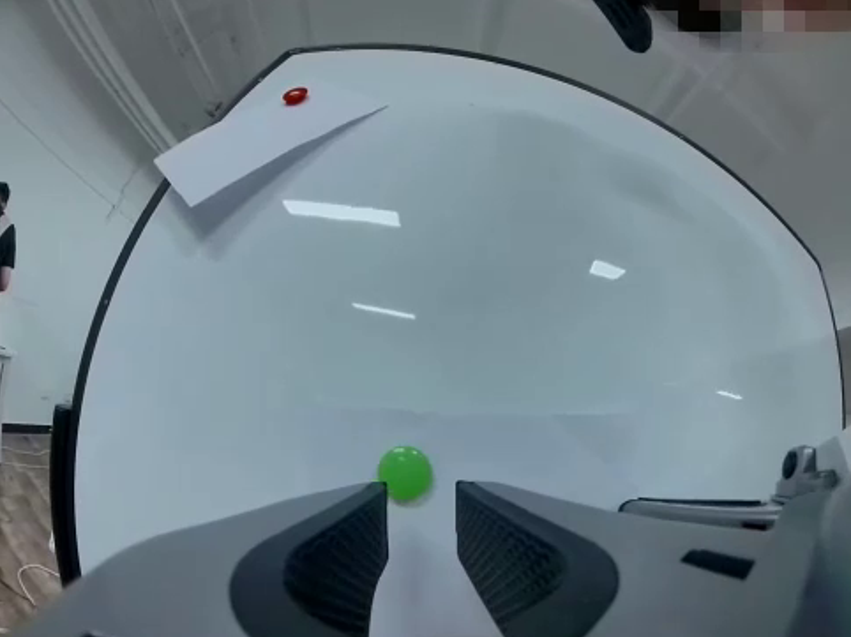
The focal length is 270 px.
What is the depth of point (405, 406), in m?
0.152
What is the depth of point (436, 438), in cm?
14.9
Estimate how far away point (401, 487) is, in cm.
13.6
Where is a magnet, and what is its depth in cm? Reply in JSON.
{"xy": [403, 473], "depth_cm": 13.7}
